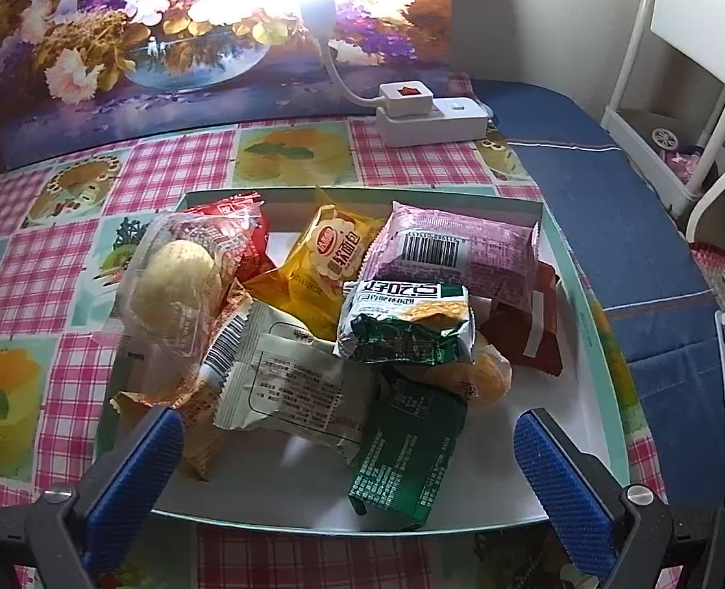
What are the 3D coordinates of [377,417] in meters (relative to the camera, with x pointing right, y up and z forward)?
(0.008, -0.062, 0.195)

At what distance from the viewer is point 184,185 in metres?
0.337

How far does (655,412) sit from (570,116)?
0.416 metres

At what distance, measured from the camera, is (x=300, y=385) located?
0.187m

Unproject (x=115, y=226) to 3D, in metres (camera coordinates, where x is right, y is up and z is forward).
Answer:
(-0.221, 0.062, 0.305)

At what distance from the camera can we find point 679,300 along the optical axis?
28.2 centimetres

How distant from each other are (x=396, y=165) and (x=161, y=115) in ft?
0.898

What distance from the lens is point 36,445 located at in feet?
0.615

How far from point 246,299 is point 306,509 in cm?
11.7

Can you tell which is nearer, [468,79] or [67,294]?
[67,294]

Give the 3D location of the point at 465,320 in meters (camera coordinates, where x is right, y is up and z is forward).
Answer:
(0.047, -0.012, 0.179)

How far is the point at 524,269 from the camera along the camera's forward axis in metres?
0.223

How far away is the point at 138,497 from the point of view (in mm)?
74

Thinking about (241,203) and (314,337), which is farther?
(241,203)

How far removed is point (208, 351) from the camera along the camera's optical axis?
0.187m

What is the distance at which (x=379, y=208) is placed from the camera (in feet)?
0.984

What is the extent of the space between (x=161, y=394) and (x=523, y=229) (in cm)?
23.3

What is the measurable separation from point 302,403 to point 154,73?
391 millimetres

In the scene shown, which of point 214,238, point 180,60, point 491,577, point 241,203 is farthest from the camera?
point 180,60

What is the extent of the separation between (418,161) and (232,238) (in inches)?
8.44

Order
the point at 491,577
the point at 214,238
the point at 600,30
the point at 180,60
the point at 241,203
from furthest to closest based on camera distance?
the point at 600,30
the point at 180,60
the point at 241,203
the point at 214,238
the point at 491,577

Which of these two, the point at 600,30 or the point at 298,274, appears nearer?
the point at 298,274

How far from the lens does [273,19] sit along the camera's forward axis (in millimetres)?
334
